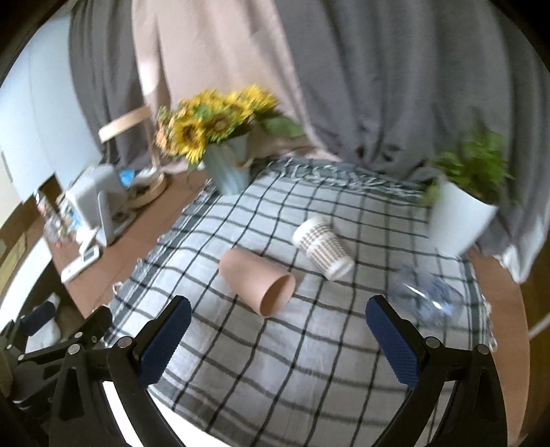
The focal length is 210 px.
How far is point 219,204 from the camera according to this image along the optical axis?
0.518 meters

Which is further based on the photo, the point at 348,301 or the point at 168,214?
the point at 168,214

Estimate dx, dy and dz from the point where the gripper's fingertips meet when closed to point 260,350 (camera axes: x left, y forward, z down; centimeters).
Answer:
(2.6, 13.5, 12.3)

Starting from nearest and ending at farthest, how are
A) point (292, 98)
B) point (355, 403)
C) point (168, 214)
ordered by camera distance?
point (355, 403) < point (292, 98) < point (168, 214)

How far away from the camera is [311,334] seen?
277mm

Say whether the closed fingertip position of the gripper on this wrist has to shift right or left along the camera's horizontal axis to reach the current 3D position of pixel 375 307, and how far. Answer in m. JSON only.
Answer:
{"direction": "right", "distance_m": 0.048}

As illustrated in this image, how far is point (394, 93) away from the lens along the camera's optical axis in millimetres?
320

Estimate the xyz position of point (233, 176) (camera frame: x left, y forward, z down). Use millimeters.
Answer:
(110, 508, -149)

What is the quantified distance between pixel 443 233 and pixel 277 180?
442 millimetres

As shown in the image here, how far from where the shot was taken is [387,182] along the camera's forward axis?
485 mm

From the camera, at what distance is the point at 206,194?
557 mm

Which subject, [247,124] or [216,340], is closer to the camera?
[216,340]

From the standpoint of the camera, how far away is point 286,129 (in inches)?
17.69

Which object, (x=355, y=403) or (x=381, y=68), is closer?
(x=355, y=403)

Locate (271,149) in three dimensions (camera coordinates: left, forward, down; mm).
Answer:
(19, 564, -247)

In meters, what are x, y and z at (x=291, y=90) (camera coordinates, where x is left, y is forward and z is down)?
(-0.036, 0.457, -0.379)

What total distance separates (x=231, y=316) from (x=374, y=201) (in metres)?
0.414

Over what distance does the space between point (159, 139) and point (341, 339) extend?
1.666 ft

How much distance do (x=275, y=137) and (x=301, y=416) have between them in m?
0.592

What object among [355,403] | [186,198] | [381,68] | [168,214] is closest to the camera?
[355,403]

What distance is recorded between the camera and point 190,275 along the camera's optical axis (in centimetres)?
36.5

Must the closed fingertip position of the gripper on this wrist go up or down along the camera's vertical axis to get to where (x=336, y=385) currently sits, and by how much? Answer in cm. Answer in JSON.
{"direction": "down", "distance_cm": 15.8}

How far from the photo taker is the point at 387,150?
0.433m

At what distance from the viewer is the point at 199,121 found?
329mm

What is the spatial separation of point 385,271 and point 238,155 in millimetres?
397

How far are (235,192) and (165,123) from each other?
0.845ft

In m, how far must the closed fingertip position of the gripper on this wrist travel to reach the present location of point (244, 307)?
0.208
